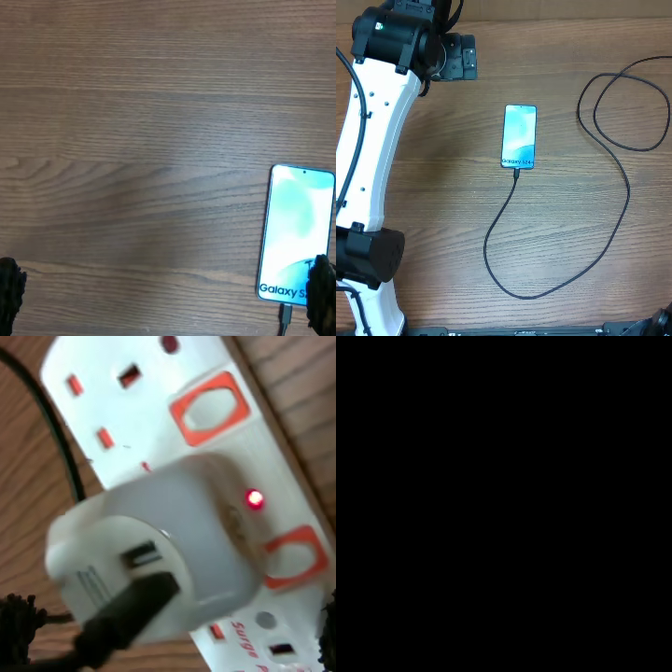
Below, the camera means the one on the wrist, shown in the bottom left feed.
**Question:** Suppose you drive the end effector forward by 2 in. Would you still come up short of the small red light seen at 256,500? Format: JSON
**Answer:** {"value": false}

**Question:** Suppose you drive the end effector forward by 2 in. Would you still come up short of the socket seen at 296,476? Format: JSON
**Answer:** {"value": false}

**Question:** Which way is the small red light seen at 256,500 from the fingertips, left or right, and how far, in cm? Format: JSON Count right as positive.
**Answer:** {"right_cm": 2.4}

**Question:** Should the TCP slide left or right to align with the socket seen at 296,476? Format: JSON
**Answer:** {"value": "right"}

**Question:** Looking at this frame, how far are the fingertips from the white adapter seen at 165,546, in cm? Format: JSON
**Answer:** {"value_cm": 3.3}

